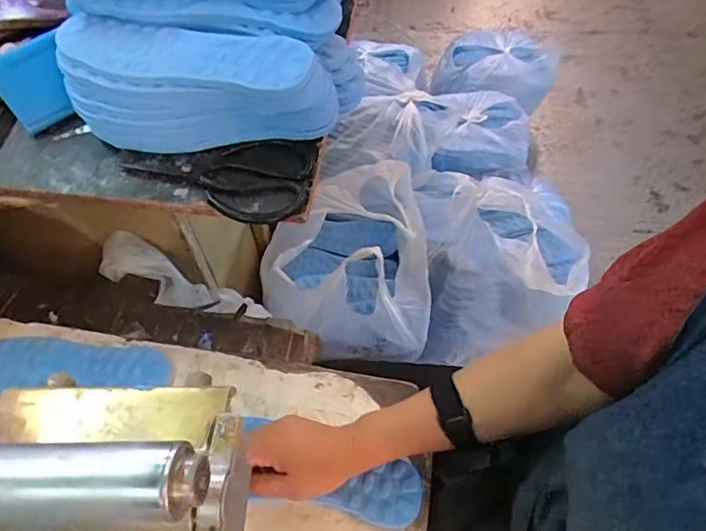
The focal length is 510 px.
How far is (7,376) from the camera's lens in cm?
53.5

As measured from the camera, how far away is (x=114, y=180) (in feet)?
1.60

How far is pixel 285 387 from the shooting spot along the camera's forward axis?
1.818ft

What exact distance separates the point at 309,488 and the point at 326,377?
0.13 metres

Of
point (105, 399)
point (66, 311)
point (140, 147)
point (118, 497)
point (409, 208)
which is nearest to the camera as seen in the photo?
point (118, 497)

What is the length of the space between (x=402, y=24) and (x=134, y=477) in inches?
82.85

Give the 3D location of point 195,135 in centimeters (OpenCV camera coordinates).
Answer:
(-15.4, -12.6, 49.5)

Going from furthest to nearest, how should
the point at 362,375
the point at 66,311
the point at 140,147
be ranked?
the point at 66,311 → the point at 362,375 → the point at 140,147

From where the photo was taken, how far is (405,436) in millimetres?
459

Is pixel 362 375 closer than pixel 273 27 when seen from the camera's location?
No

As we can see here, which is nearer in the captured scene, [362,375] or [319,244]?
[362,375]

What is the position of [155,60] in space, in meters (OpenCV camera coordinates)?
(-0.174, -0.180, 0.447)

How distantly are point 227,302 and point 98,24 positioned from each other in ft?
1.40

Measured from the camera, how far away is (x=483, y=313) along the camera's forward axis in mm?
882

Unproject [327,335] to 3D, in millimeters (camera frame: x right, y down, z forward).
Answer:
(-41, 115, 827)

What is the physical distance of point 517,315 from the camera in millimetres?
878

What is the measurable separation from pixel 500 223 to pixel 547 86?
0.96 m

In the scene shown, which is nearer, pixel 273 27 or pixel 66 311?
pixel 273 27

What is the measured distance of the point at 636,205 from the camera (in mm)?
1571

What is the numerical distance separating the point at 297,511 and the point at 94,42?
471mm

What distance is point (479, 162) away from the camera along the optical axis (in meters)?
1.39

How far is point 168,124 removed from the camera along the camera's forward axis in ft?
1.58

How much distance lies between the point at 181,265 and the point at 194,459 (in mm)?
498
